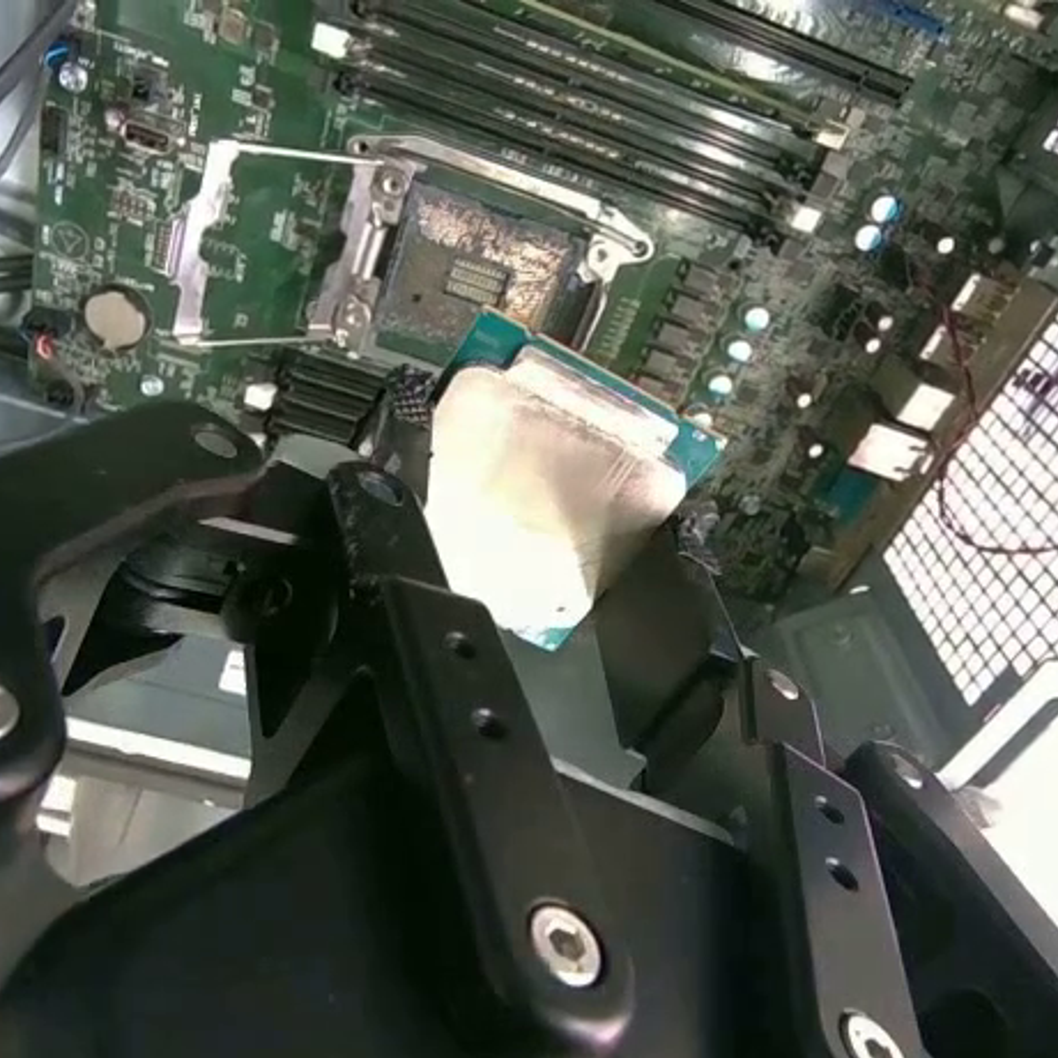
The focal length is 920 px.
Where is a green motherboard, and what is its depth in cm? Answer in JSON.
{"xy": [734, 196], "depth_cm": 28.5}
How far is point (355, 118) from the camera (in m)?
0.276
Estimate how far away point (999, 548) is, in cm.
26.5
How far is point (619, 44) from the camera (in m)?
0.254
